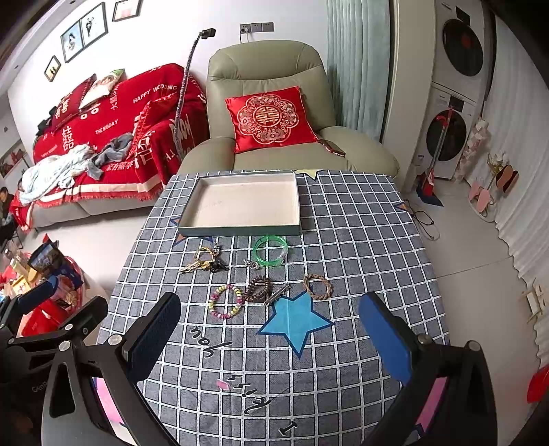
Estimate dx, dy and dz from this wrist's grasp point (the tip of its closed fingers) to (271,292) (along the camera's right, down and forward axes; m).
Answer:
(0.004, 0.074, 0.261)

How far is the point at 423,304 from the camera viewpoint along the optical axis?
0.333 m

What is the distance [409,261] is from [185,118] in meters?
1.392

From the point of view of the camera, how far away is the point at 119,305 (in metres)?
0.380

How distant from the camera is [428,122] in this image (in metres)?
1.061

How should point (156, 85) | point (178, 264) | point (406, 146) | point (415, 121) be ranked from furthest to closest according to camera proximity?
point (156, 85) > point (406, 146) > point (415, 121) > point (178, 264)

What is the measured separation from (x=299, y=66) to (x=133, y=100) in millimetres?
1260

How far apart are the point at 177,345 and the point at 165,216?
0.366m

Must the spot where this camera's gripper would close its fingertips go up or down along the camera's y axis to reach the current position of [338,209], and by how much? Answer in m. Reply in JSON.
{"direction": "up", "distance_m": 0.100}

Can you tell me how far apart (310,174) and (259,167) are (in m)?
0.299

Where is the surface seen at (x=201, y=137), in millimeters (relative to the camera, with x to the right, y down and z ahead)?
(-481, -695, 1344)

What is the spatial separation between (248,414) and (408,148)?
1.436 metres

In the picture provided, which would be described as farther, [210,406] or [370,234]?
[370,234]

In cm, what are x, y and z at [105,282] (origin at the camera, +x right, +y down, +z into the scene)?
(-104.3, 30.8, 102.9)

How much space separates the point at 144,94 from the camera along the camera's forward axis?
1143 millimetres

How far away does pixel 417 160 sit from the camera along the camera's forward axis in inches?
51.93

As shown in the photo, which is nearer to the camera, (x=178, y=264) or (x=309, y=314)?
(x=309, y=314)

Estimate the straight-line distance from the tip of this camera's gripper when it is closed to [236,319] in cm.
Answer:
26.7

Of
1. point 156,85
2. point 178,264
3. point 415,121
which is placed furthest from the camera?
point 156,85

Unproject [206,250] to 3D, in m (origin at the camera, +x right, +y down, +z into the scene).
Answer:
(-0.141, 0.038, 0.465)

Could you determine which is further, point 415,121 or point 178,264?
point 415,121

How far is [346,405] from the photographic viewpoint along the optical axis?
9.52 inches

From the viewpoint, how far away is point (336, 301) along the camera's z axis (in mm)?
369

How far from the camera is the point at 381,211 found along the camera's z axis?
508mm

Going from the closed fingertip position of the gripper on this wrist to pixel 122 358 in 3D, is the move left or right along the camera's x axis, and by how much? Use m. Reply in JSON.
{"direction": "left", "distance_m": 0.059}

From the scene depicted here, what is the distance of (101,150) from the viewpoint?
1319 mm

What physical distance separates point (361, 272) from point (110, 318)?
1.869 feet
